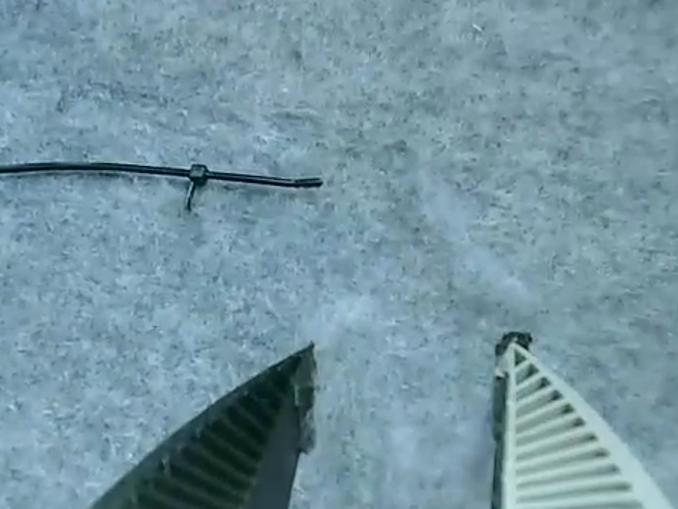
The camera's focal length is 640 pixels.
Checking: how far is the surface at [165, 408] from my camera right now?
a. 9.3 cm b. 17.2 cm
b
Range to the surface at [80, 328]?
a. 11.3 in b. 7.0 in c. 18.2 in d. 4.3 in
b
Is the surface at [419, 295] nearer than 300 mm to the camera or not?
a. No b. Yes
b
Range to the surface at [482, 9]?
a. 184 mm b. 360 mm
a
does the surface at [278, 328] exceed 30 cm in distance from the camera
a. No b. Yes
a
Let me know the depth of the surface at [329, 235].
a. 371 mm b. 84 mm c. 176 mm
c
